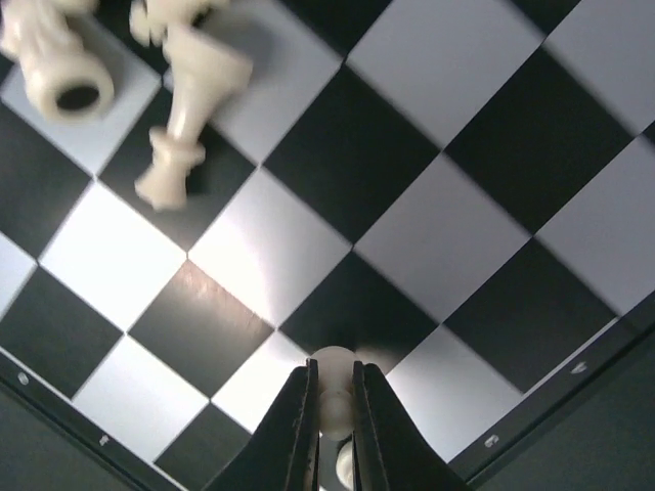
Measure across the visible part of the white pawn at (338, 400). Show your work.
Real span ≈ 2.2 cm
Edges: (332, 346), (343, 439)
Span in the image = √((343 - 332)² + (439 - 346)²) = 94 px
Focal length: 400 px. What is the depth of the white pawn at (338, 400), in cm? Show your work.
Depth = focal length · real span / span in the image = 400 · 2.2 / 94 = 9.4 cm
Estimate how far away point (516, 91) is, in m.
0.092
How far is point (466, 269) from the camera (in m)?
0.103
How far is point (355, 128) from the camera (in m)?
0.097
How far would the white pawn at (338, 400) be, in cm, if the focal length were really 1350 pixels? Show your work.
Depth = focal length · real span / span in the image = 1350 · 2.2 / 94 = 31.6 cm
